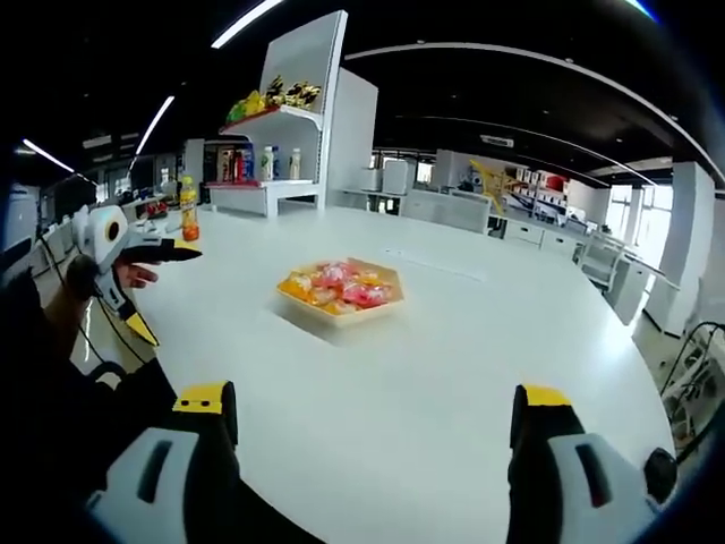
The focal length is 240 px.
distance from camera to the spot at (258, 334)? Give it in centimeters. 29.4 cm.
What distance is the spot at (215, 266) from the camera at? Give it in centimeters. 48.2 cm.
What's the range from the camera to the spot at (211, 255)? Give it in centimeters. 54.3 cm.
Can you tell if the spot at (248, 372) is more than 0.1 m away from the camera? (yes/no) Yes.
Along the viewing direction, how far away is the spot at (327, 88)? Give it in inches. 38.6 in.
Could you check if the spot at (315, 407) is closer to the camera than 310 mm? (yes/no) Yes.
